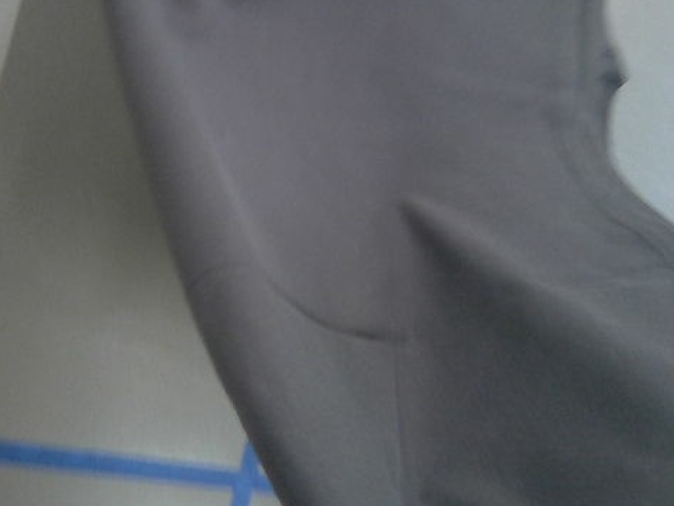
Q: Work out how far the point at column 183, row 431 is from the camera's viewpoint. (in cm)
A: 32.2 cm
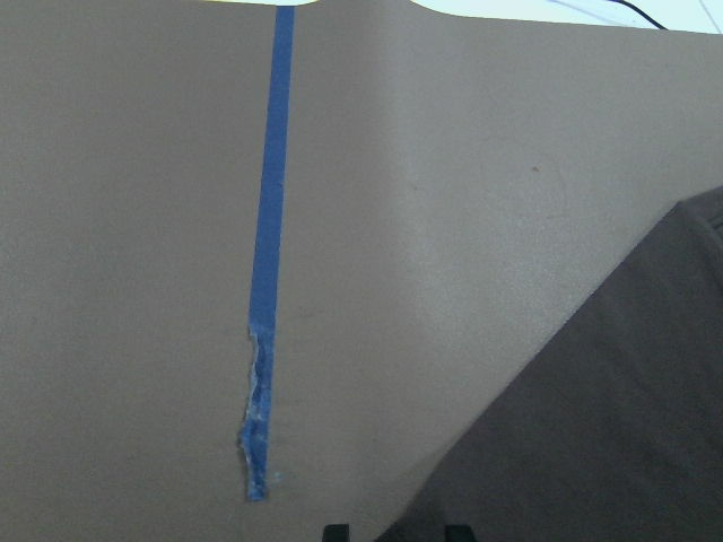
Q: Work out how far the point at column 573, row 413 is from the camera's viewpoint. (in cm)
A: 18.7 cm
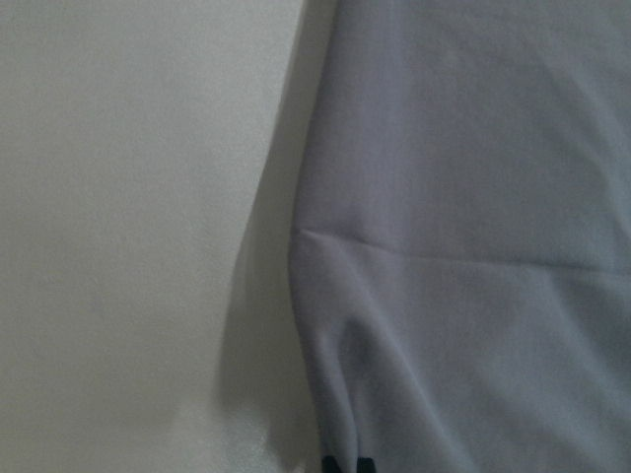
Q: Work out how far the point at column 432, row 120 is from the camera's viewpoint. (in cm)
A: 20.1 cm
